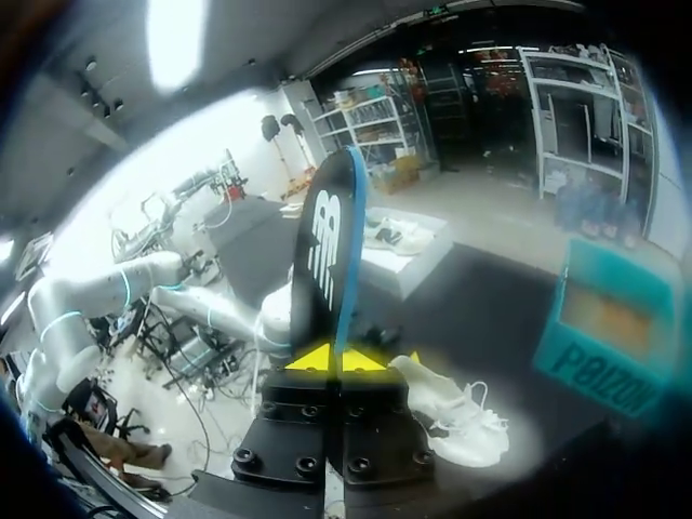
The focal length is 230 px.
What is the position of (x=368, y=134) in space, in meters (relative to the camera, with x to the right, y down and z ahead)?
(0.530, -2.323, 3.689)

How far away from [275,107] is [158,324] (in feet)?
15.226

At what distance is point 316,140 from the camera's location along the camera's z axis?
4.664 meters

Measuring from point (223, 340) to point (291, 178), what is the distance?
3.821m

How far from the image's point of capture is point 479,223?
1995 millimetres

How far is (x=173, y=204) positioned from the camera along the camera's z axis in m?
1.082

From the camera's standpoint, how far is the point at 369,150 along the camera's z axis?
3.930m

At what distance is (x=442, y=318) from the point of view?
517mm

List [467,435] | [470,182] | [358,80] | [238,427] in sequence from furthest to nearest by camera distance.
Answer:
[358,80] → [470,182] → [238,427] → [467,435]

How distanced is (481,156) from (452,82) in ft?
4.611

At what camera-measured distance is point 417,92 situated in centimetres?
274.9

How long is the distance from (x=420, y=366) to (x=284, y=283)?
2.145ft

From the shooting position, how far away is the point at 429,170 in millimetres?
3179

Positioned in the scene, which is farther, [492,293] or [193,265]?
[193,265]

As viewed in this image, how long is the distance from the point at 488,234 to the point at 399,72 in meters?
2.768

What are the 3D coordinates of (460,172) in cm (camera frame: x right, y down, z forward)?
(196.1, -145.1, 312.6)

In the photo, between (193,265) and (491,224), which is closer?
(491,224)

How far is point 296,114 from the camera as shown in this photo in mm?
4239

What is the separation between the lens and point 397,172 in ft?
10.254

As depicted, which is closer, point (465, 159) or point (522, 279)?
point (522, 279)

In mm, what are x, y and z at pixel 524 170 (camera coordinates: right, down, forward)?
(2892, -1426, 2452)

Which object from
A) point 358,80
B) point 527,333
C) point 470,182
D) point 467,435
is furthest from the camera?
point 358,80

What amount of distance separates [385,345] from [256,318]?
31.4cm
